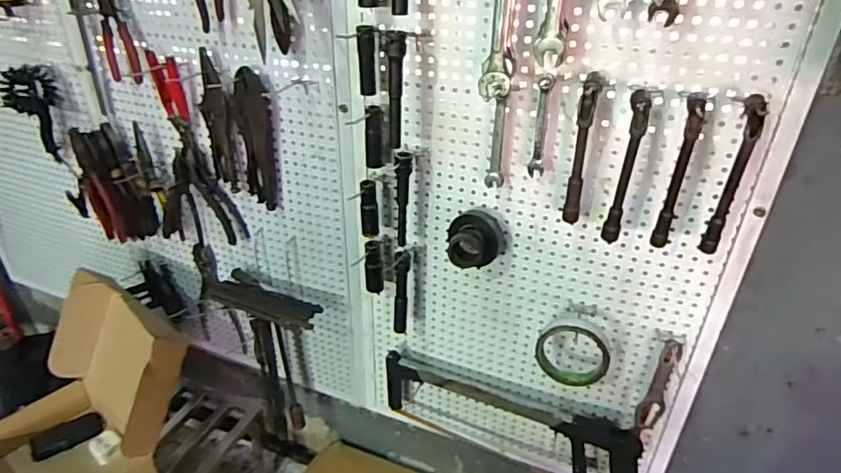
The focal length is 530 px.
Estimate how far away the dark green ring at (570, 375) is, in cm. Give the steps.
Edge pixels: (534, 355), (611, 356)
Physical size across the line of sight ≈ 9.5 cm
Apparent size = sqrt((611 - 534)^2 + (356 - 355)^2) = 77 px
Distance from the camera = focal length * physical size / apparent size = 530 * 9.5 / 77 = 65.4 cm
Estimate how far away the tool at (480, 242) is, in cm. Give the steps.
Edge pixels: (446, 240), (506, 240)
Physical size across the line of sight ≈ 7.6 cm
Apparent size = 506 - 446 = 60 px
Distance from the camera = focal length * physical size / apparent size = 530 * 7.6 / 60 = 67.1 cm
